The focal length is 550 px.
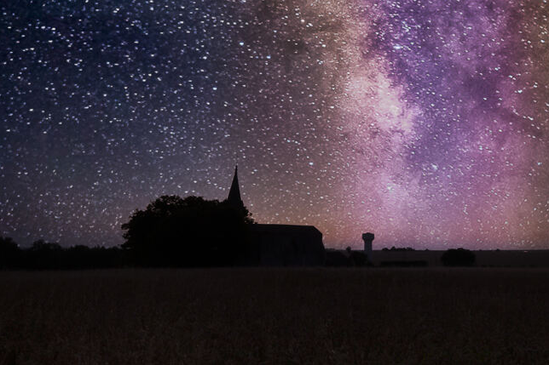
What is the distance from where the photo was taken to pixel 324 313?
12958 mm

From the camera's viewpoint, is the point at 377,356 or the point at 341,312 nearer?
the point at 377,356

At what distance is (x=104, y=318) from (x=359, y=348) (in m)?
6.24

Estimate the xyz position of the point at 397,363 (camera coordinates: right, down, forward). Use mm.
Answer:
(1584, 2318, 6908)

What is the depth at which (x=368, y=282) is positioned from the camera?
999 inches

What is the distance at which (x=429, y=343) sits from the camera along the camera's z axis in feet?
28.2

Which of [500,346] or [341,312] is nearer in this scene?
[500,346]

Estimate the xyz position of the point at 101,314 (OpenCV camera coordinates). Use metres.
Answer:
(-3.72, 2.91, 12.89)

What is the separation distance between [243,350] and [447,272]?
1401 inches

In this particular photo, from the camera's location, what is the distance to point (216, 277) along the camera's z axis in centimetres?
2738

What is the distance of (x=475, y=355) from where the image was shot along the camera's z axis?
7.54 metres

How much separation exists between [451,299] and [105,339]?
36.3 ft

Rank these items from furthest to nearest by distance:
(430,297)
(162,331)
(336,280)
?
(336,280) → (430,297) → (162,331)

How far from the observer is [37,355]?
26.8 feet

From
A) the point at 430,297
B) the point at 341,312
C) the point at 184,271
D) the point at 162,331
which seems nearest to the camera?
the point at 162,331

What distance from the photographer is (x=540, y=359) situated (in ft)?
23.7

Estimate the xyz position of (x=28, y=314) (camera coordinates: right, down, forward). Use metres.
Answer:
(-5.09, 2.79, 12.63)

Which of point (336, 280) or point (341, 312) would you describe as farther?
point (336, 280)

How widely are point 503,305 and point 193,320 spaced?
27.0 feet

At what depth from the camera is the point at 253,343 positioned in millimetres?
8957

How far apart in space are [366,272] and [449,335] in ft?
92.3

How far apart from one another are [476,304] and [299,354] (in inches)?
357

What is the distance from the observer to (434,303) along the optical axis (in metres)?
15.7
